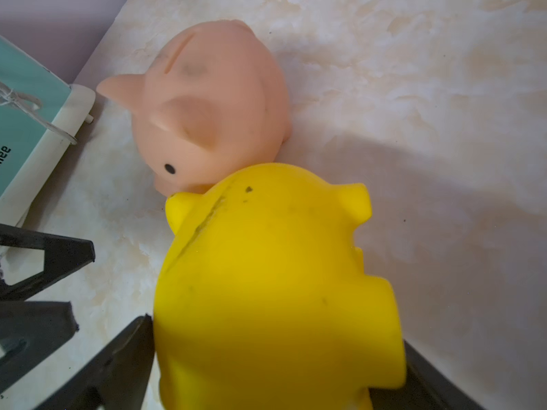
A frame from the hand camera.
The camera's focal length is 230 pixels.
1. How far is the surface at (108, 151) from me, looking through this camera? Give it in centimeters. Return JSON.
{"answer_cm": 29.1}
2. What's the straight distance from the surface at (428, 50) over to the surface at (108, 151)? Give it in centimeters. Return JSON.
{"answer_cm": 36.4}
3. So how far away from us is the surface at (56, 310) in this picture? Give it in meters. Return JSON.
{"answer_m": 0.095}
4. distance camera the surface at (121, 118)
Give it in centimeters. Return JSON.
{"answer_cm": 30.2}
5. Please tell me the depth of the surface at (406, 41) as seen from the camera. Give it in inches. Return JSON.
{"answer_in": 7.9}
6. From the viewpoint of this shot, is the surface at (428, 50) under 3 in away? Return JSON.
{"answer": false}
